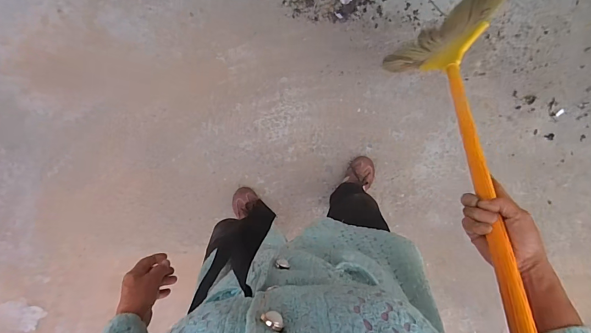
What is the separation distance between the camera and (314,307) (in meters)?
0.240

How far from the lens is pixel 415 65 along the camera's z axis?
851 millimetres

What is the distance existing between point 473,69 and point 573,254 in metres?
0.778

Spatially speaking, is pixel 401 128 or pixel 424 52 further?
pixel 401 128

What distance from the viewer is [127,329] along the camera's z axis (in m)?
0.445

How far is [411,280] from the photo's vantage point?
50.1 cm

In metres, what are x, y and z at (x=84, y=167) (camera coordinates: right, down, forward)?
(-0.722, 0.002, 1.149)

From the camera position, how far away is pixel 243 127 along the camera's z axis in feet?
3.727

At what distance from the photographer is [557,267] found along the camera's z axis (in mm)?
1203

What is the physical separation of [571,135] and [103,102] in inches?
63.51

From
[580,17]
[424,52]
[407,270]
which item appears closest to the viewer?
[407,270]

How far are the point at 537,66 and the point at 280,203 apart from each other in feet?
3.297

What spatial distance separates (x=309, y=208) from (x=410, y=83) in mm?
554

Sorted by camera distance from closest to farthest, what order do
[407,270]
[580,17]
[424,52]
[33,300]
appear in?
[407,270]
[424,52]
[580,17]
[33,300]

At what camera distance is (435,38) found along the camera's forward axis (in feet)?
2.827

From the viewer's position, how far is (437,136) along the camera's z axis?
114.1 cm

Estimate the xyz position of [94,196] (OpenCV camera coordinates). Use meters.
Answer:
(-0.692, 0.100, 1.158)

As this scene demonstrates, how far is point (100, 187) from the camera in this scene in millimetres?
1156

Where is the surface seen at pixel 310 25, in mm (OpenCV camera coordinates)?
(50, -471, 1083)

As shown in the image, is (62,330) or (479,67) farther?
(62,330)

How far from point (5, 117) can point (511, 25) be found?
1.705m

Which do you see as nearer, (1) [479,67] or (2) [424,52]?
(2) [424,52]

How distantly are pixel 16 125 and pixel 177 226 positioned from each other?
61.5 cm
